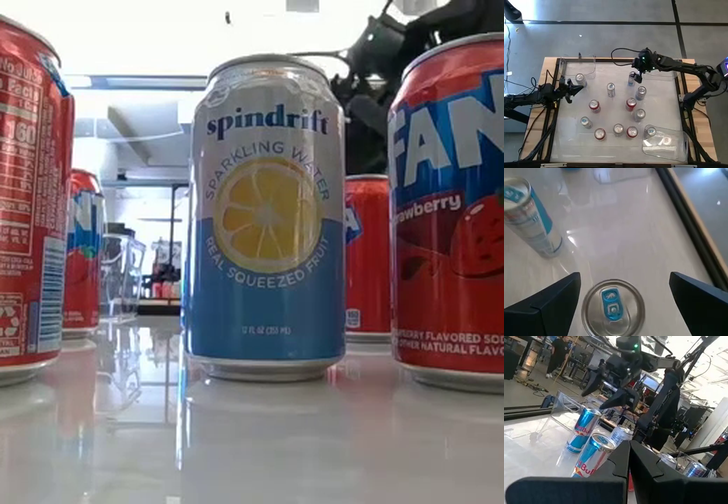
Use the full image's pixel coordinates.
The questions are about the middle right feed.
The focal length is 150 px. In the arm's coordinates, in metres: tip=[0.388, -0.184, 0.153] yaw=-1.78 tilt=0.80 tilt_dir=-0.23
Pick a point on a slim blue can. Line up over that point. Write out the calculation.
Slim blue can: pixel (612, 307)
Going straight down, the gripper lands at: (617, 302)
Error right in the image ~ -0.008 m
Error up in the image ~ -0.007 m
Image right, in the arm's axes = (cos(yaw), sin(yaw)) = (cos(-1.78), sin(-1.78)) = (-0.208, -0.978)
Image up, in the arm's axes = (-sin(yaw), cos(yaw)) = (0.978, -0.208)
Move = error right * image right + error up * image up = -0.008 * (-0.208, -0.978) + (-0.007) * (0.978, -0.208) = (-0.005, 0.009) m
Target = tip + move = (0.388, -0.184) + (-0.005, 0.009) = (0.383, -0.175) m
Distance to move = sqrt((-0.005)**2 + 0.009**2) = 0.010 m
Lined up already (within 0.02 m)? 0.010 < 0.02, so yes
